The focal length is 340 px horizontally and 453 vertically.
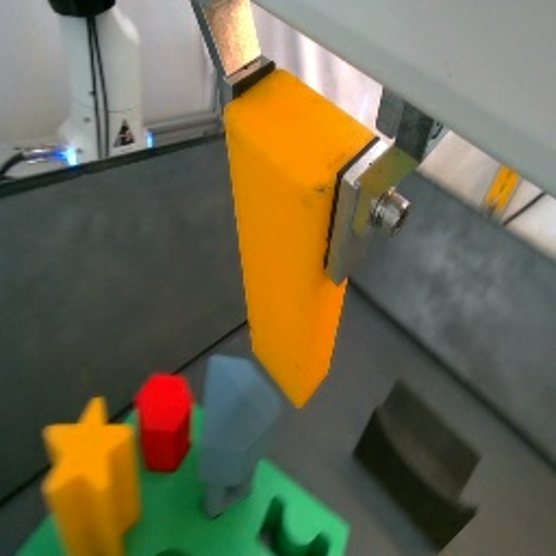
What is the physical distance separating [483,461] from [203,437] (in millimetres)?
419

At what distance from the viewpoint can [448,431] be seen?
44.0 centimetres

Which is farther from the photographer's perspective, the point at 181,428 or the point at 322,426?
the point at 322,426

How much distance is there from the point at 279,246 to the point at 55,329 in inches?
12.68

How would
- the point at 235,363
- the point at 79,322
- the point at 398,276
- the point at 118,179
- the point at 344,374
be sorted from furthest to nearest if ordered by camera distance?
the point at 398,276 → the point at 344,374 → the point at 118,179 → the point at 79,322 → the point at 235,363

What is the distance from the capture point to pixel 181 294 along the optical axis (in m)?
0.454

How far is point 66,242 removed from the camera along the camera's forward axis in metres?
0.368

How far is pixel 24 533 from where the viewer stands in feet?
1.024

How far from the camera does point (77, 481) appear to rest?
0.211 meters

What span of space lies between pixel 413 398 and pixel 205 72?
92.3 cm

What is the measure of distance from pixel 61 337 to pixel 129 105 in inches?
12.85

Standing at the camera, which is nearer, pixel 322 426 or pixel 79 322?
pixel 79 322

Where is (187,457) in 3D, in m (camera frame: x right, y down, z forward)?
(-0.083, 0.131, 0.335)

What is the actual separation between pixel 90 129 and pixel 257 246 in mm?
510

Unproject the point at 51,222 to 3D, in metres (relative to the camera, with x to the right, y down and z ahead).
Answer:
(-0.235, -0.046, 0.359)

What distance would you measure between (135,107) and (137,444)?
426 millimetres

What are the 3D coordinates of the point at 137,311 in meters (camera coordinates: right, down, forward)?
(-0.164, 0.029, 0.416)

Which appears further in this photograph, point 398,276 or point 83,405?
point 398,276

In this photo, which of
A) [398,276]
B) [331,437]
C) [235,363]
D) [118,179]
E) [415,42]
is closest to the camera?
[415,42]

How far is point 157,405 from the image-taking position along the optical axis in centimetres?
30.5

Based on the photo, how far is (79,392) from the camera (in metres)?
0.370

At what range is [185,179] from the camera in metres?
0.469

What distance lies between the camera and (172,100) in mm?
1004
